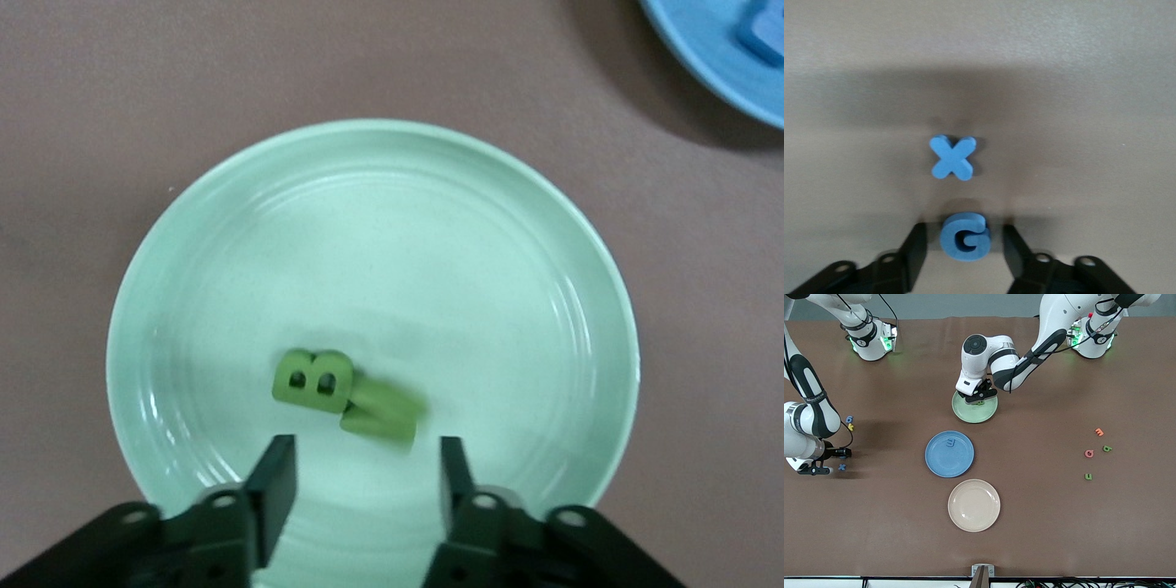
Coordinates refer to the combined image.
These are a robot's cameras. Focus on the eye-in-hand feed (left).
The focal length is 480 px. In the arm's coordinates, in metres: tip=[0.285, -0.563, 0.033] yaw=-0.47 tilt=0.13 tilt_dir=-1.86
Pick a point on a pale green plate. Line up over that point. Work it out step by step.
Pale green plate: pixel (429, 245)
Where the gripper would land: (368, 434)
Gap right in the image ≈ 0.026 m
Gap up in the image ≈ 0.076 m
Image right, in the arm's axes = (cos(yaw), sin(yaw)) = (cos(-0.47), sin(-0.47)) = (0.892, -0.453)
Image up, in the arm's axes = (-sin(yaw), cos(yaw)) = (0.453, 0.892)
Move = gap right · image right + gap up · image up = 0.026 · (0.892, -0.453) + 0.076 · (0.453, 0.892) = (0.058, 0.056) m
Target = tip + move = (0.285, -0.563) + (0.058, 0.056) = (0.343, -0.507) m
Length of the move = √(0.058² + 0.056²) = 0.081 m
Lined up already (within 0.02 m)? 0.081 ≥ 0.02, so no
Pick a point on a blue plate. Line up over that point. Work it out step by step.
Blue plate: pixel (723, 62)
Where the gripper would land: (368, 434)
Gap right in the image ≈ 0.130 m
Gap up in the image ≈ 0.140 m
Image right, in the arm's axes = (cos(yaw), sin(yaw)) = (cos(-0.47), sin(-0.47)) = (0.892, -0.453)
Image up, in the arm's axes = (-sin(yaw), cos(yaw)) = (0.453, 0.892)
Move = gap right · image right + gap up · image up = 0.130 · (0.892, -0.453) + 0.140 · (0.453, 0.892) = (0.179, 0.066) m
Target = tip + move = (0.285, -0.563) + (0.179, 0.066) = (0.464, -0.497) m
Length of the move = √(0.179² + 0.066²) = 0.191 m
Lined up already (within 0.02 m)? 0.191 ≥ 0.02, so no
